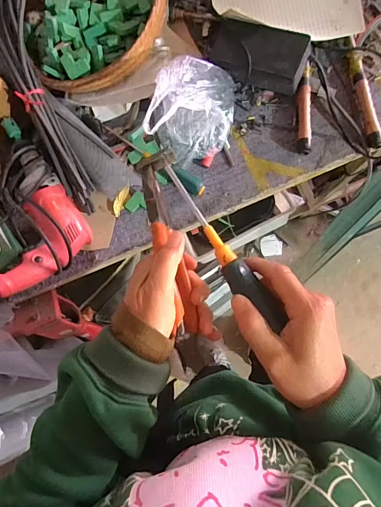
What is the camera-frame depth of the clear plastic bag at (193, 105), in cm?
57.6
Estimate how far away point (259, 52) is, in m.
0.577
